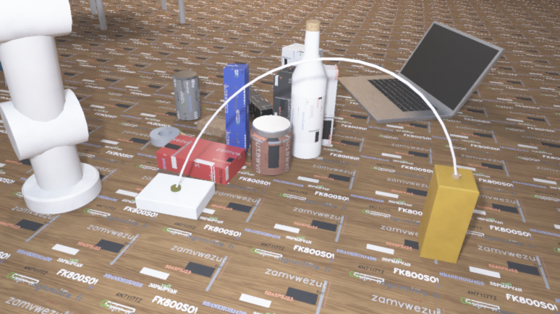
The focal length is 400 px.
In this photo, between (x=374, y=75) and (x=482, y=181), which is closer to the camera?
(x=482, y=181)

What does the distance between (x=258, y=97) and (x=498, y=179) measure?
63.4cm

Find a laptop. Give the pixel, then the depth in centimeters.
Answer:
(430, 71), 127.0 centimeters

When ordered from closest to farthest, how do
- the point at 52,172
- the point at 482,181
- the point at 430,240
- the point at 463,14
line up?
the point at 430,240 → the point at 52,172 → the point at 482,181 → the point at 463,14

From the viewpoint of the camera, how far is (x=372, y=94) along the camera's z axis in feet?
4.078

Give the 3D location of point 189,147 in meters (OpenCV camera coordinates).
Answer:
(-0.196, -0.021, 0.874)

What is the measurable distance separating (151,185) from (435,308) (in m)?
0.532

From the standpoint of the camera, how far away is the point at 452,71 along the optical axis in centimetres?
118.7

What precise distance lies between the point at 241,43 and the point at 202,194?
1154mm

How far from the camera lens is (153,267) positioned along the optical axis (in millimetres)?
630

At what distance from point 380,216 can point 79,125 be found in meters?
0.563

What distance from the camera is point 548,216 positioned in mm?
763

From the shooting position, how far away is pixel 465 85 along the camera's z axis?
1.124 metres

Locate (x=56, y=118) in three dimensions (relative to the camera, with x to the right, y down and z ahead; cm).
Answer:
(-37.4, -6.4, 67.3)

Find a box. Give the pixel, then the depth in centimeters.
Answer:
[202,159], 83.4 centimeters

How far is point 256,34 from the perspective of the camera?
74.90 inches

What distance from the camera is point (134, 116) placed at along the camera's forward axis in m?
1.091

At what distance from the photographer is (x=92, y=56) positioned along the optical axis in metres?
1.533

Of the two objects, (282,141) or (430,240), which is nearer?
(430,240)
